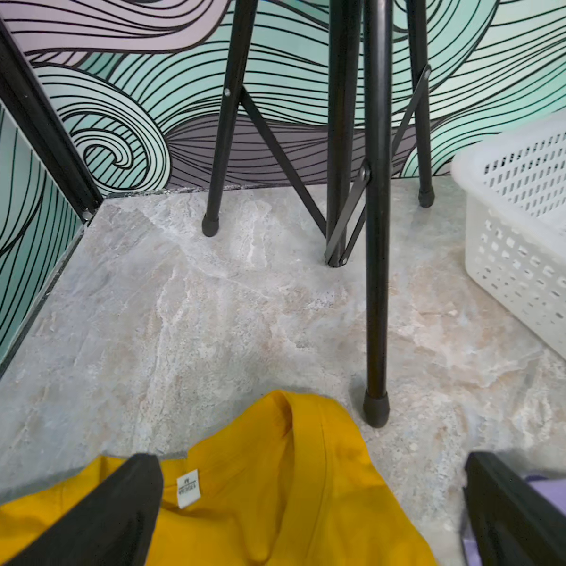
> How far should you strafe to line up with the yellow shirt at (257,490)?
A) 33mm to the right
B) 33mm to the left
B)
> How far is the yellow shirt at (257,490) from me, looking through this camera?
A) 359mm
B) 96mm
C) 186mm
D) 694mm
C)
